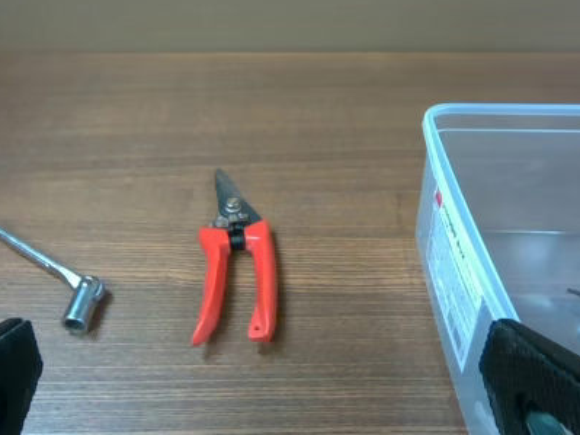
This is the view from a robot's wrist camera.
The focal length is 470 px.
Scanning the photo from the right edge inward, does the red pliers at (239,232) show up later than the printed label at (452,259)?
yes
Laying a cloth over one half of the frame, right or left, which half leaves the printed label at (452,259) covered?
right
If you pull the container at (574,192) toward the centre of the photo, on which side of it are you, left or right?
left
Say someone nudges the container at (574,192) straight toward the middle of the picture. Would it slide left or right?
left
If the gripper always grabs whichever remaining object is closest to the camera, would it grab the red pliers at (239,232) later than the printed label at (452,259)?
yes
